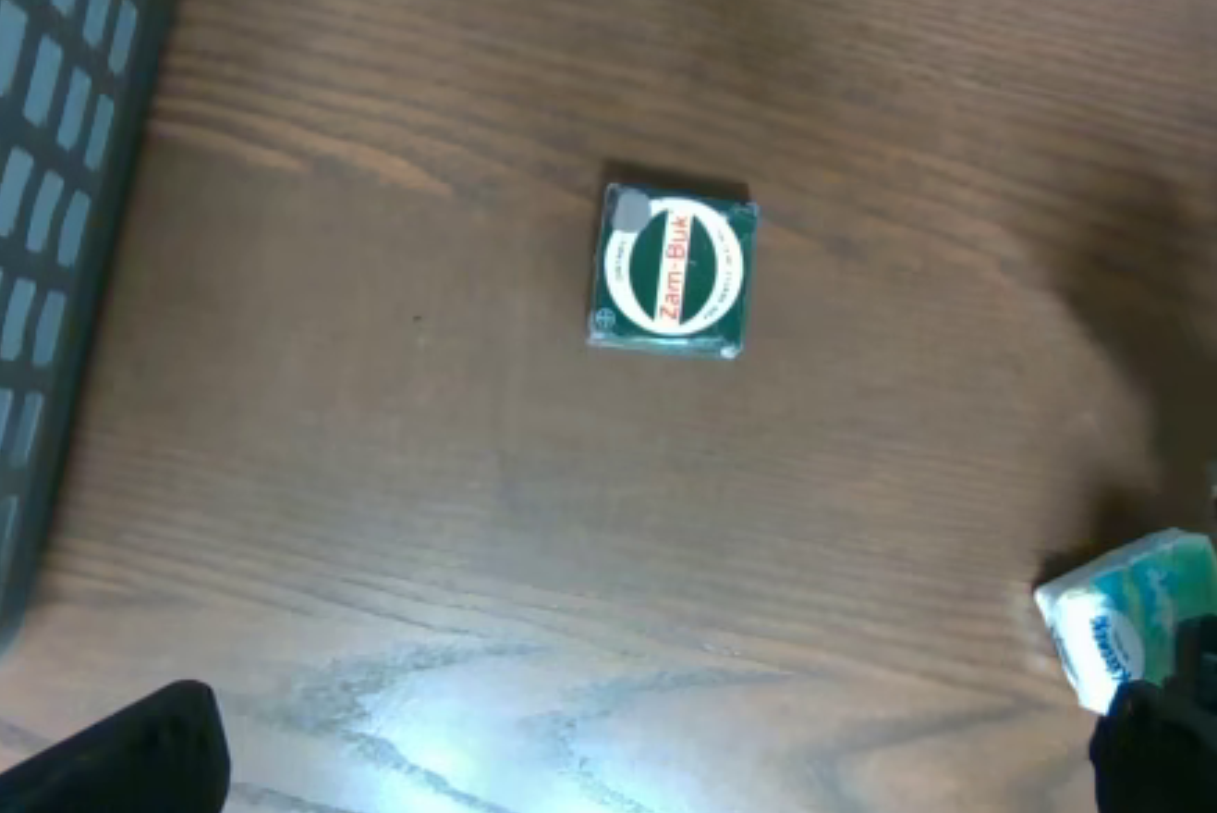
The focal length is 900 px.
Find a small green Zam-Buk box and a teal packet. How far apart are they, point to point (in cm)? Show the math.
Small green Zam-Buk box: at (680, 237), depth ≈ 36.2 cm
Teal packet: at (1118, 606), depth ≈ 36.1 cm
Difference across the image ≈ 23.1 cm
Depth difference = 36.2 - 36.1 = 0.1 cm
Straight-line distance = √(difference across the image² + depth difference²) = √(23.1² + 0.1²) = 23.1 cm
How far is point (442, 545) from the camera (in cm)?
37.0
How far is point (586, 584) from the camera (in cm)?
37.4
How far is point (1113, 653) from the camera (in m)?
0.36
